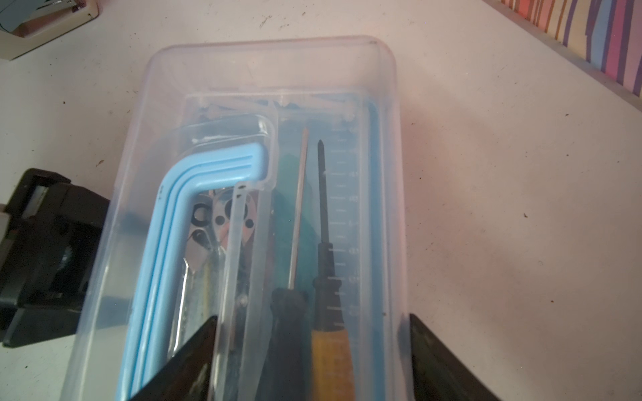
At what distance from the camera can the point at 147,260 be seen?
98mm

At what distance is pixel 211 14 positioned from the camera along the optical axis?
1.003ft

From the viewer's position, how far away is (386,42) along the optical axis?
0.27m

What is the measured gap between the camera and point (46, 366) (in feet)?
0.70

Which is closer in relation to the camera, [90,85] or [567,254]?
[567,254]

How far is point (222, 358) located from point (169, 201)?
0.237 ft

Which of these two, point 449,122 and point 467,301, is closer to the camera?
point 467,301

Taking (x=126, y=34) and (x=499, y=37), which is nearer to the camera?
(x=499, y=37)

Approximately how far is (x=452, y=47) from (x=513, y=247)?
8.29 inches

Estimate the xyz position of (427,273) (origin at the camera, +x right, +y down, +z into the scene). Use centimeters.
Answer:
(10.6, 6.1, 20.0)

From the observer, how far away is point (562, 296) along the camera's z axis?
186mm

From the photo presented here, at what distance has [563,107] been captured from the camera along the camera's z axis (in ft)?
0.74

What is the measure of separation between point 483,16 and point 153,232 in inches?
15.10

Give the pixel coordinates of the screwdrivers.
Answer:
[322,209]

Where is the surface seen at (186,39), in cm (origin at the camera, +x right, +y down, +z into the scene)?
(-16.1, -19.9, 29.8)

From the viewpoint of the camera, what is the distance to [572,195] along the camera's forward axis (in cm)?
20.5

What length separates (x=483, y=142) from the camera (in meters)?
0.23

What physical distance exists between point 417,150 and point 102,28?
455 mm
